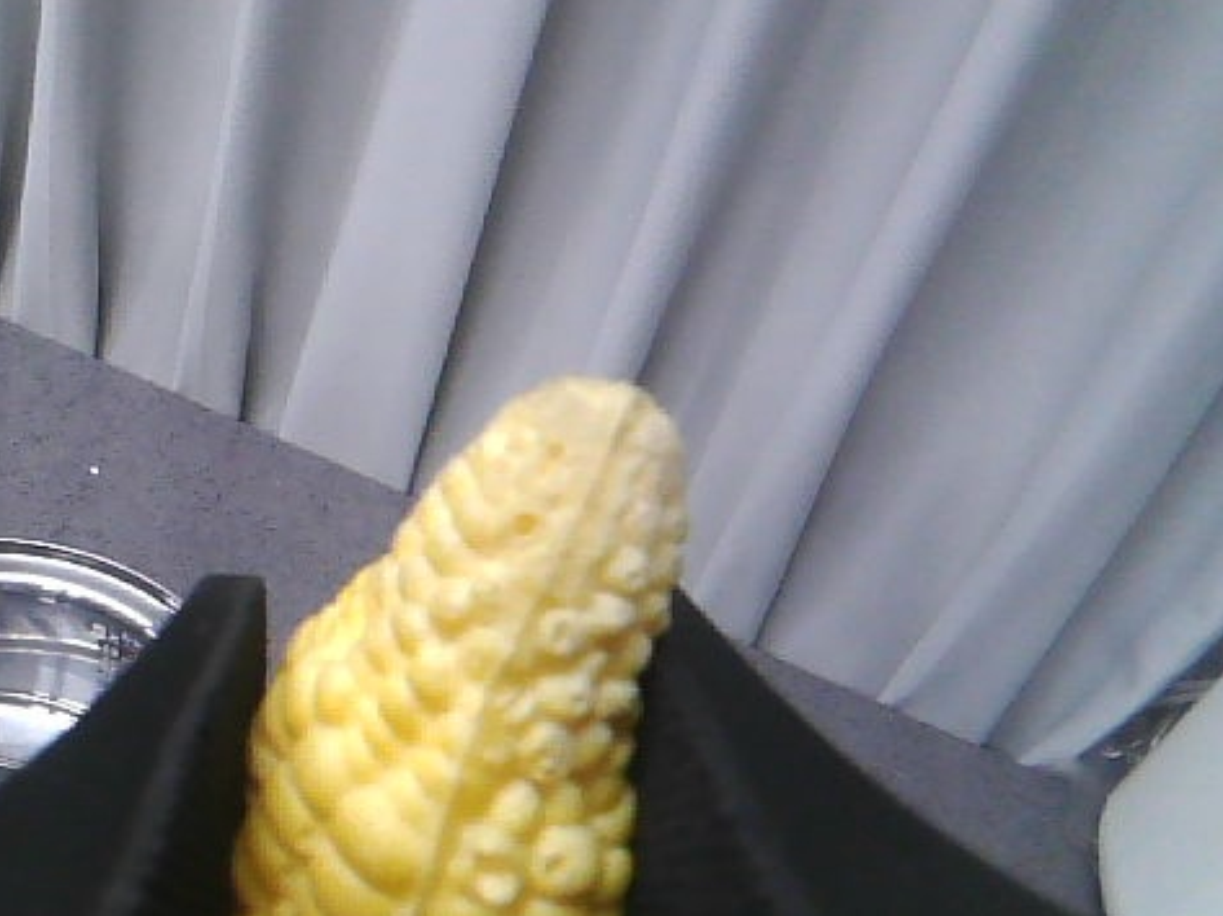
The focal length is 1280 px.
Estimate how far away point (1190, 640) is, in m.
0.739
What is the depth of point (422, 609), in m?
0.102
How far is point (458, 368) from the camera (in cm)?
84.3
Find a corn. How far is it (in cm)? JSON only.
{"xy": [433, 855], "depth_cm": 9.4}
